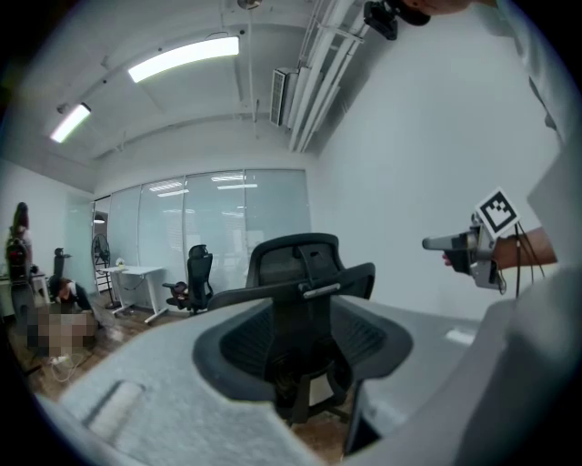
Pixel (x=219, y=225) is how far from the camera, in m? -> About 2.00 m.
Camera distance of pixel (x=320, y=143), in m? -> About 2.22 m.
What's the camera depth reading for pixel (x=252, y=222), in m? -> About 2.10 m.
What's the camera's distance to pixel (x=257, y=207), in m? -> About 2.13 m.
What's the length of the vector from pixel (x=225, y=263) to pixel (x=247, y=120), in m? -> About 2.66 m.
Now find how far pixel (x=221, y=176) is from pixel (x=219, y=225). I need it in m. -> About 0.83 m.
